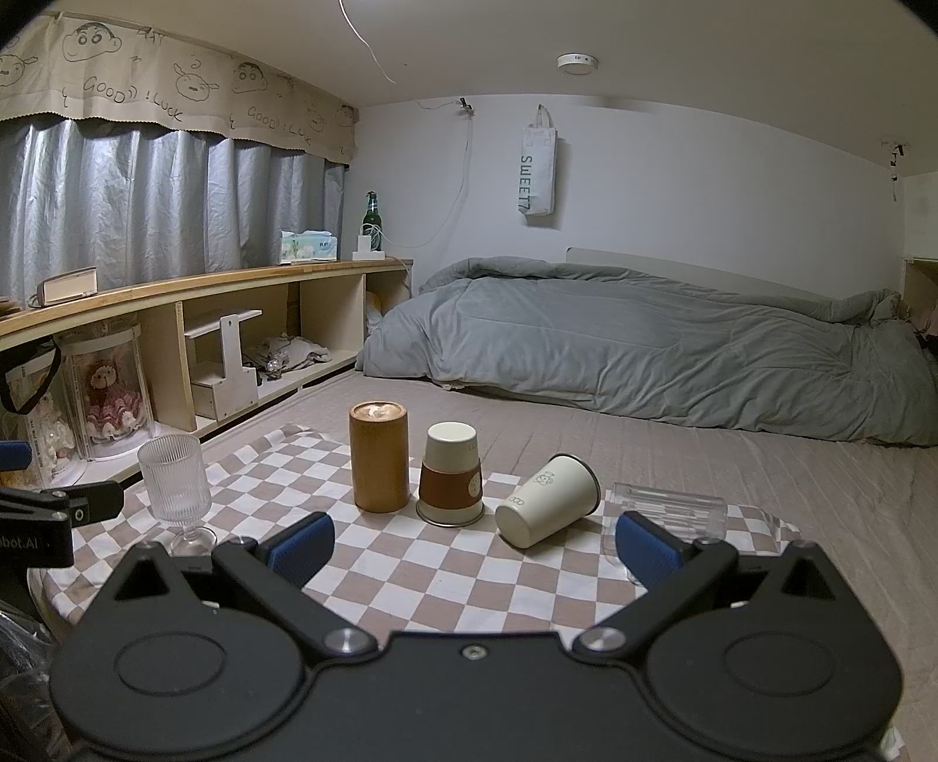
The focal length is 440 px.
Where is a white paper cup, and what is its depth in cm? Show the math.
Location: (561, 493)
Edges: (506, 540), (590, 469)
Size in pixels = √((590 - 506)² + (540 - 469)²) = 110 px
Real size ≈ 12.3 cm
Distance = focal length × real size / size in pixels = 440 × 12.3 / 110 = 49.2 cm
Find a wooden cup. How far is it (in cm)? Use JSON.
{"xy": [376, 424], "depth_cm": 47.7}
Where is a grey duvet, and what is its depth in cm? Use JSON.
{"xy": [607, 340], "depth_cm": 112.7}
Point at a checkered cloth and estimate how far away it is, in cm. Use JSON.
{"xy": [396, 572], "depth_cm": 41.0}
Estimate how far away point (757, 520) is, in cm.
49.8
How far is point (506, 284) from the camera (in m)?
1.301
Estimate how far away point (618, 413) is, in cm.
108.9
